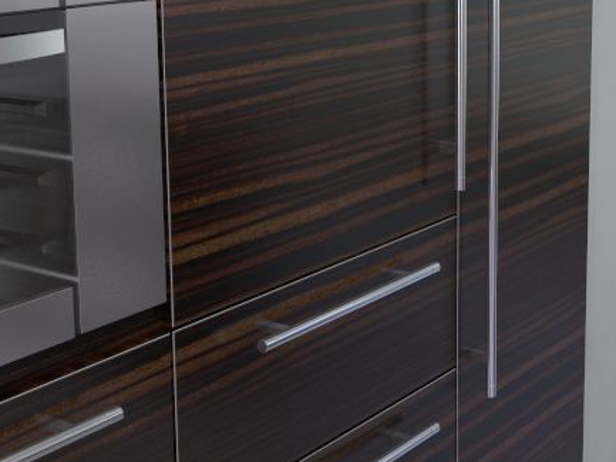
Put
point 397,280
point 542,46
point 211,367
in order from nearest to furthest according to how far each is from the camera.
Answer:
point 211,367 → point 397,280 → point 542,46

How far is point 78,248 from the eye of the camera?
1.59 m

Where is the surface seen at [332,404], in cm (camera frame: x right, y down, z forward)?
(4, 28, 212)

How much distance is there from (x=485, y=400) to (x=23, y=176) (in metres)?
1.35

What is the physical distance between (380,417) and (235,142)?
67cm

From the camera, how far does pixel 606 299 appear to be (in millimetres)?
3198

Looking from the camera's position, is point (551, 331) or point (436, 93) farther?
point (551, 331)

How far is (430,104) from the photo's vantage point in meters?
2.25

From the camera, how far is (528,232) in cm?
264

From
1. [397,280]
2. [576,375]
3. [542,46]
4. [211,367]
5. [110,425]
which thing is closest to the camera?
[110,425]

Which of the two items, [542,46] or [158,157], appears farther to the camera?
[542,46]

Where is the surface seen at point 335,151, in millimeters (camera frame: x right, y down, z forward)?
(43, -128, 2026)

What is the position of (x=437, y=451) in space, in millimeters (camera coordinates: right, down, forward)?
(243, 413, 2439)

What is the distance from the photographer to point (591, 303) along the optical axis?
10.2 ft

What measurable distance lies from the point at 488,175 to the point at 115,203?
3.15 ft

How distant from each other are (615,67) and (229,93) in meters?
1.55

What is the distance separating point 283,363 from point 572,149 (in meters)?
1.07

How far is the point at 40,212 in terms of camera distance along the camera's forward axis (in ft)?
5.01

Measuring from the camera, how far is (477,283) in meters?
2.49

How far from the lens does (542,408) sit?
9.23ft

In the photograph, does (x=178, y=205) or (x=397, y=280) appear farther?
(x=397, y=280)

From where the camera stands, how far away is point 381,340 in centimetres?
222

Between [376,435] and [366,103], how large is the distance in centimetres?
59
